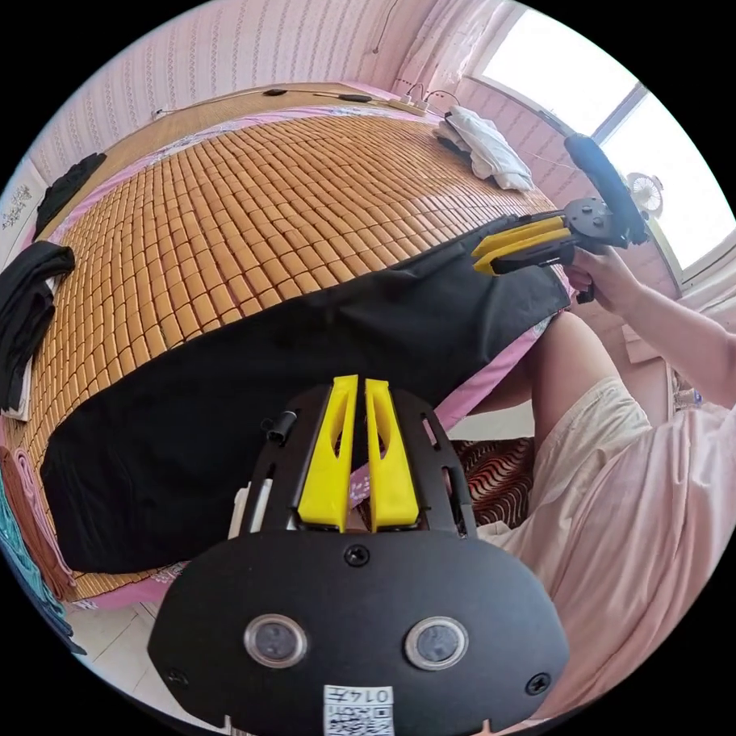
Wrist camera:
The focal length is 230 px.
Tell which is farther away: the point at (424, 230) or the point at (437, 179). The point at (437, 179)
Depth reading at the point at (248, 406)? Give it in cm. 22.0 cm
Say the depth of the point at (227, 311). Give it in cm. 25.1 cm
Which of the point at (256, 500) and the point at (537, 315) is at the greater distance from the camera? The point at (537, 315)
